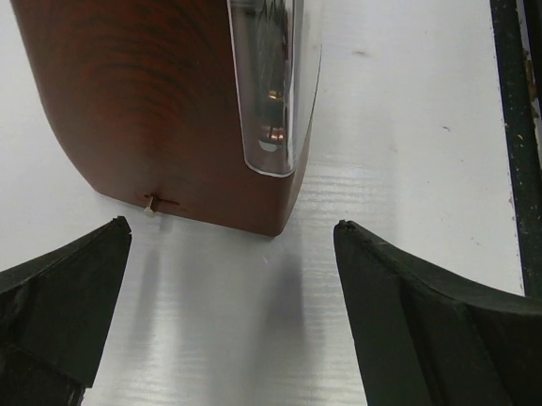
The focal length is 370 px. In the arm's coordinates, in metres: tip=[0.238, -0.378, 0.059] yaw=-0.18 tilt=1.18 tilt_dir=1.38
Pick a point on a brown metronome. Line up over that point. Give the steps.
Brown metronome: pixel (174, 62)
Going straight down, the gripper lands at: (233, 246)
Error right in the picture ≈ -0.015 m
Error up in the picture ≈ 0.034 m
Picture right, in the arm's axes = (cos(yaw), sin(yaw)) = (cos(-0.18), sin(-0.18)) = (0.984, -0.179)
Picture up, in the arm's axes = (-sin(yaw), cos(yaw)) = (0.179, 0.984)
Move = error right * picture right + error up * picture up = -0.015 * (0.984, -0.179) + 0.034 * (0.179, 0.984) = (-0.009, 0.036) m
Goal = tip + move = (0.238, -0.378) + (-0.009, 0.036) = (0.229, -0.342) m
Length of the move = sqrt((-0.009)^2 + 0.036^2) = 0.037 m
Lined up before moving (within 0.02 m)? 0.037 >= 0.02, so no
